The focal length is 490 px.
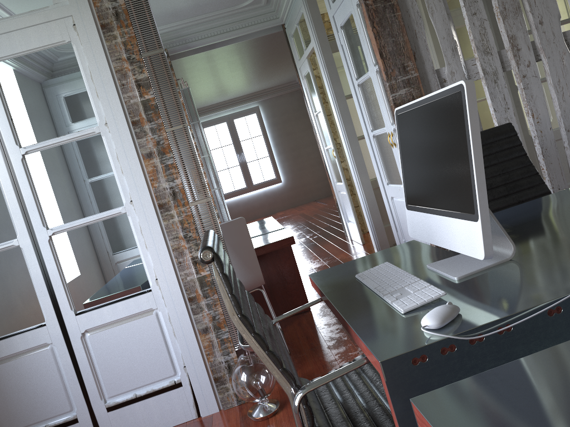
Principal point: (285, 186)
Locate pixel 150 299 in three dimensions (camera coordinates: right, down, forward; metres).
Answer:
(-0.70, 0.59, 2.56)

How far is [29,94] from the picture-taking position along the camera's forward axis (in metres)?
2.49

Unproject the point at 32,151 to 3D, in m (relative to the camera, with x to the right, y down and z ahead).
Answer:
(-1.28, -0.17, 2.49)

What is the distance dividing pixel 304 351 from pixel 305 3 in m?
3.31

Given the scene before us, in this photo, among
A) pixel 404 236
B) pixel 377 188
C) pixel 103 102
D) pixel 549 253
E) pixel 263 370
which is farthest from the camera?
pixel 377 188

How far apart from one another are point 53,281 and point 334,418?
1741mm

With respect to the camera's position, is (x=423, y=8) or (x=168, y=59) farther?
(x=168, y=59)

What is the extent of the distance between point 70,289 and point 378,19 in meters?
2.11

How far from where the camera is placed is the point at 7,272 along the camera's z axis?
249cm

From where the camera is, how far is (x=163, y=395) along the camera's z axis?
8.45ft

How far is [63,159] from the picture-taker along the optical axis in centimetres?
252

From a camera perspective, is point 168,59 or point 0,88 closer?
point 0,88

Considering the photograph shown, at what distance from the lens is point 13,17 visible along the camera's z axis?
2.47 meters

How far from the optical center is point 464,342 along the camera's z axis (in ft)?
3.20

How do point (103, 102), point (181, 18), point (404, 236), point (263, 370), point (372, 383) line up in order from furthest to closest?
point (181, 18) → point (404, 236) → point (103, 102) → point (263, 370) → point (372, 383)

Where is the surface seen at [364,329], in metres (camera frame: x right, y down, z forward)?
(0.18, 0.33, 1.14)

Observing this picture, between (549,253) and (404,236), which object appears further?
(404,236)

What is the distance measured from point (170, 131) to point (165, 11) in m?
3.04

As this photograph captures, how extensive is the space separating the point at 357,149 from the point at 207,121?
7.69 meters

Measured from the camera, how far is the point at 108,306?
8.33ft

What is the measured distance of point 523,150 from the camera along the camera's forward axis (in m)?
2.33

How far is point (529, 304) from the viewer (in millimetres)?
1004

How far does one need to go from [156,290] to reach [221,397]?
26.1 inches
